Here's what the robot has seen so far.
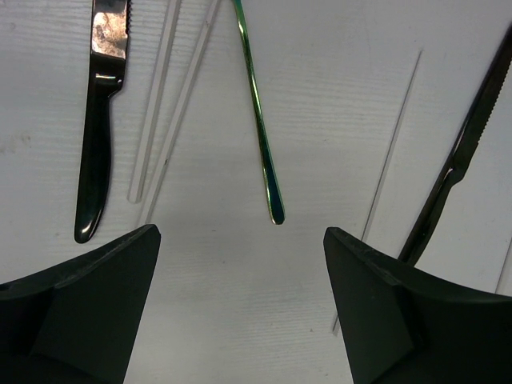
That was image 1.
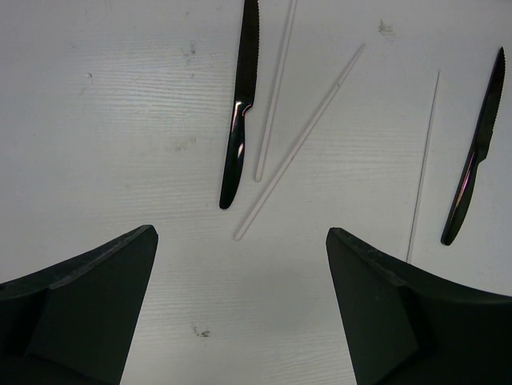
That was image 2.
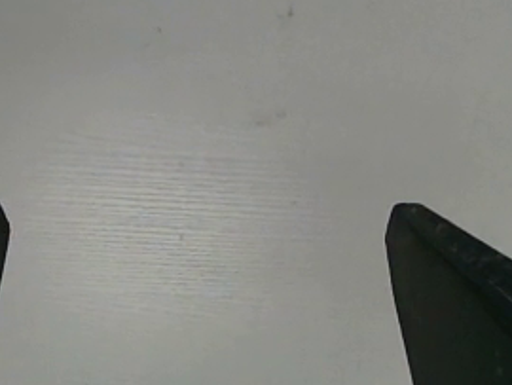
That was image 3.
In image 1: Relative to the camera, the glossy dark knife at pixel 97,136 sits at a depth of 187 millimeters.
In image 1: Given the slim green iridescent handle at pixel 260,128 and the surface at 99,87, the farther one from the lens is the slim green iridescent handle at pixel 260,128.
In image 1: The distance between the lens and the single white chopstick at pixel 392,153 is 233 millimeters.
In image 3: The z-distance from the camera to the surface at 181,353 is 442 millimeters.
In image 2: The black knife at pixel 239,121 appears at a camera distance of 297 millimeters.
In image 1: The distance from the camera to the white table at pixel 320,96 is 211 millimeters.
